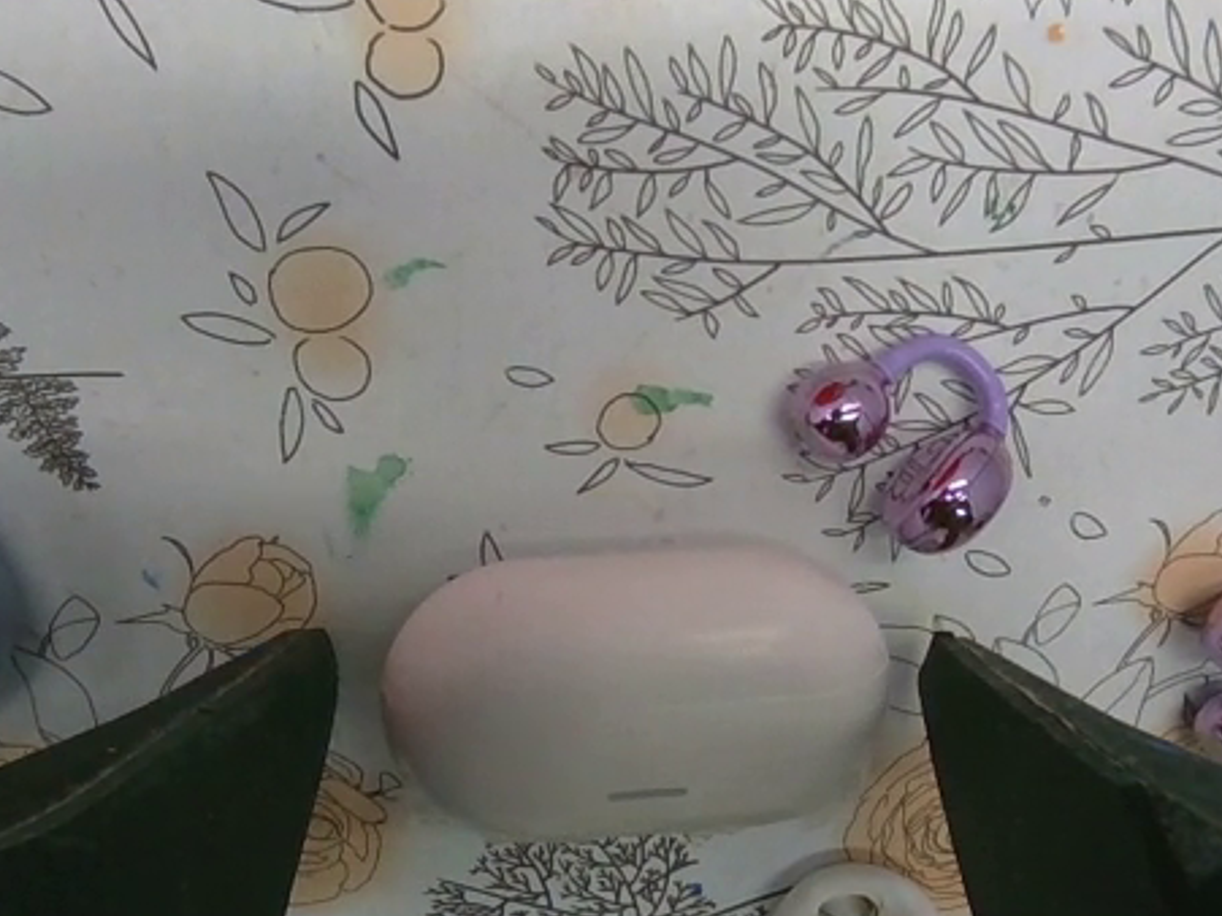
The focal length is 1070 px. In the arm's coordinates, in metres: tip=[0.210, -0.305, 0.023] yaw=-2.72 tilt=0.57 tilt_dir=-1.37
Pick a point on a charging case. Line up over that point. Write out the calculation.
Charging case: at (624, 692)
Going straight down, the gripper lands at: (627, 661)
Error right in the picture ≈ -0.002 m
Error up in the picture ≈ 0.003 m
Picture right, in the arm's axes = (cos(yaw), sin(yaw)) = (cos(-2.72), sin(-2.72)) = (-0.912, -0.409)
Picture up, in the arm's axes = (-sin(yaw), cos(yaw)) = (0.409, -0.912)
Move = error right × picture right + error up × picture up = -0.002 × (-0.912, -0.409) + 0.003 × (0.409, -0.912) = (0.003, -0.002) m
Goal = tip + move = (0.210, -0.305) + (0.003, -0.002) = (0.213, -0.307) m
Length of the move = √(0.003² + (-0.002)²) = 0.004 m
Lined up already (within 0.02 m)? 0.004 < 0.02, so yes
